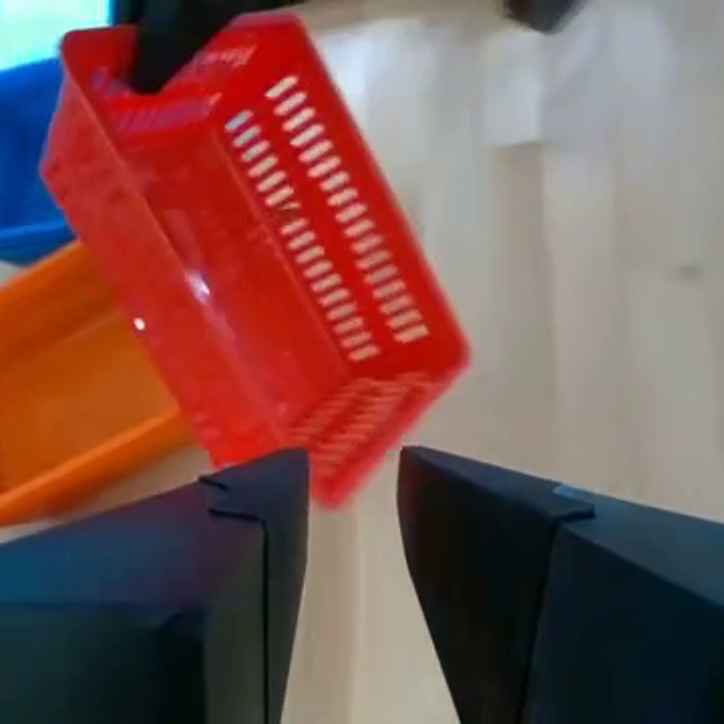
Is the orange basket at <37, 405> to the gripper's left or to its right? left
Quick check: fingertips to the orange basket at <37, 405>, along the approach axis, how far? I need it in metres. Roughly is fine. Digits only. 0.25
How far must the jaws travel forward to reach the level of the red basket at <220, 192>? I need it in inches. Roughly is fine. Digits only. 7
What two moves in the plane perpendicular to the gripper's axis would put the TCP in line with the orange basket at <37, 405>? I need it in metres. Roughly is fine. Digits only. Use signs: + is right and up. (-0.16, -0.09)
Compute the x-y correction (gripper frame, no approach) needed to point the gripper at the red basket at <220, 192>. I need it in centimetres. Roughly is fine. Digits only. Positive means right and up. (-4, 3)
